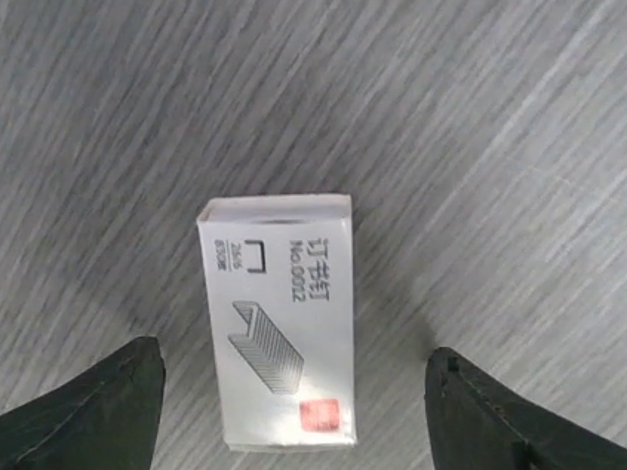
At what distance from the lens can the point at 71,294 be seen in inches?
5.96

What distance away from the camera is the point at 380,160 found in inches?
5.48

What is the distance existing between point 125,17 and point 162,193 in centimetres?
3.7

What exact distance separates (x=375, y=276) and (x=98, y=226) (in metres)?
0.064

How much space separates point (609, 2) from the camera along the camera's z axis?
0.421 feet

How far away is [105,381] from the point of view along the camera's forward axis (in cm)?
10.9

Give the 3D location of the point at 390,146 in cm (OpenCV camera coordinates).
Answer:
(1.6, -1.9, 13.8)

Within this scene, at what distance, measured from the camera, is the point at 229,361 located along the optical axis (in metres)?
0.137

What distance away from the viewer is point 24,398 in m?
0.161

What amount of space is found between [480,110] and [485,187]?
1.7 cm

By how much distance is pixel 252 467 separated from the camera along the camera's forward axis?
6.57 inches

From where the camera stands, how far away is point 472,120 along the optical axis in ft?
0.447

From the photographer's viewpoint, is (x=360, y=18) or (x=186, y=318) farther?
(x=186, y=318)

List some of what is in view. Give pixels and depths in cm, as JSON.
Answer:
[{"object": "small white box", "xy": [277, 319], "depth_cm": 13.4}]

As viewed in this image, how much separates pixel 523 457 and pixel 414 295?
0.071m

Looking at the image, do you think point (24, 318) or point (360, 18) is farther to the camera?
point (24, 318)

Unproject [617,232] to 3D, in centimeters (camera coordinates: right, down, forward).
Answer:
(6.7, -0.1, 14.3)
